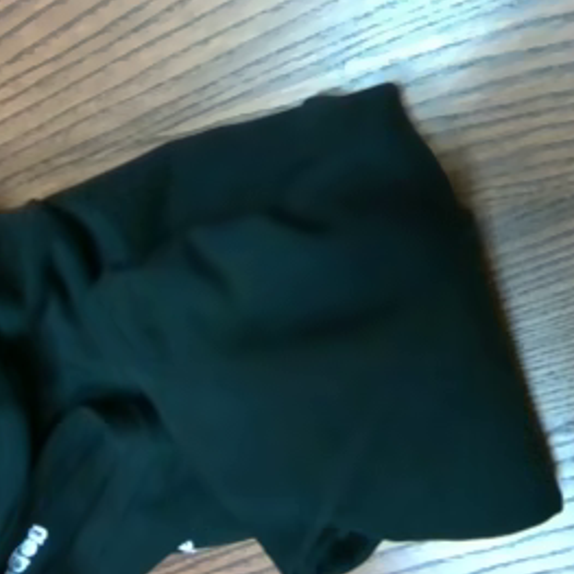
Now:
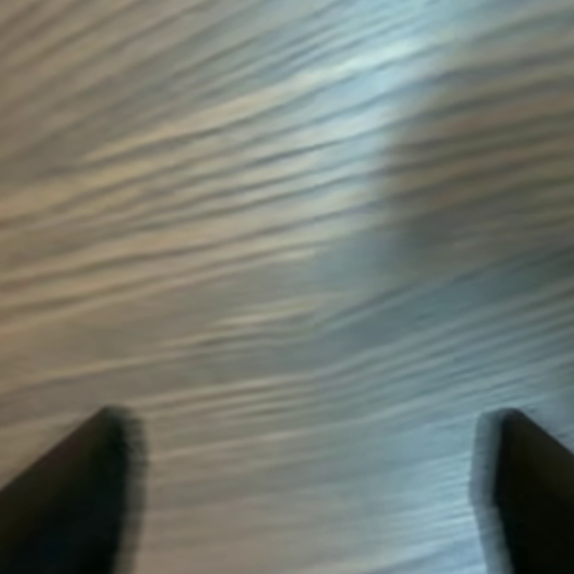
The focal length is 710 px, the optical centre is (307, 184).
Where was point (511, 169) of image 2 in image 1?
[519, 136]
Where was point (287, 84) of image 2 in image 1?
[341, 69]
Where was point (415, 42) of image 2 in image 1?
[444, 37]
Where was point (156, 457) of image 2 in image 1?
hidden
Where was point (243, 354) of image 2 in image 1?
hidden
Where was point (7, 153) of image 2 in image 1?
[112, 127]
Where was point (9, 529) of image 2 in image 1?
on the gripper
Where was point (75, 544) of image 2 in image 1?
on the gripper
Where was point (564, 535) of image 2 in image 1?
on the gripper
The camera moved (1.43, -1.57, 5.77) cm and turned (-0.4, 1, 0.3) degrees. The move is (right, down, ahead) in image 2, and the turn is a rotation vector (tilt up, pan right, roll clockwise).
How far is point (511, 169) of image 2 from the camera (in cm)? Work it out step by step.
Same point in image 1: (519, 136)
Lens distortion: small
Without the rotation = (519, 136) rotated by (0.4, -1, -0.3) degrees = (505, 130)
Parallax in y = 130 − 169 = -39 px
Pixels from centre = 130 − 184 = -54 px
Depth = (focal length × move down − pixels from centre × move ahead) / parallax = (710 × (-1.57) − (-54) × 5.77) / (-39) = (-1114.7 − (-311.58)) / (-39) = -803.12 / (-39) = 20.6 cm
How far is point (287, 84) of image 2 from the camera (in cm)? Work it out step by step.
Same point in image 1: (341, 69)
Lens distortion: small
Without the rotation = (341, 69) rotated by (0.4, -1, -0.3) degrees = (328, 64)
Parallax in x = 328 − 287 = 41 px
Pixels from centre = 328 − 307 = 21 px
Depth = (focal length × move right − pixels from centre × move ahead) / parallax = (710 × 1.43 − 21 × 5.77) / 41 = (1015.3 − 121.17) / 41 = 894.13 / 41 = 21.8 cm
